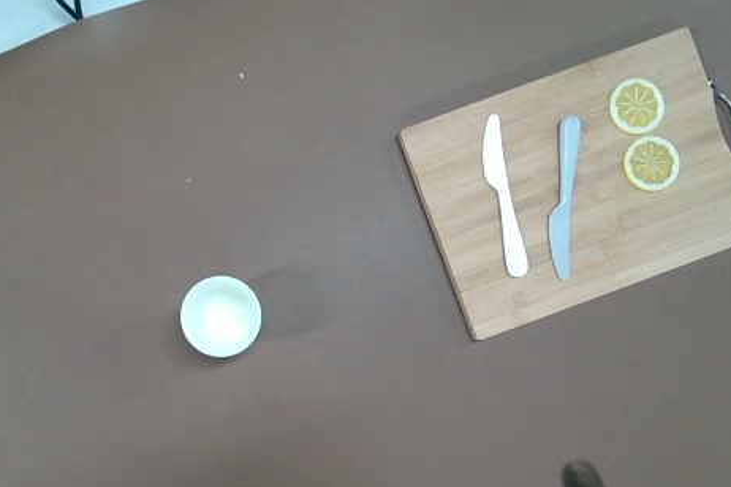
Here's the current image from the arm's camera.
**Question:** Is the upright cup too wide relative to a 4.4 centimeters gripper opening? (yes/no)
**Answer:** Yes

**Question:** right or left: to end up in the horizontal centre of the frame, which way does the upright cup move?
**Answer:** right

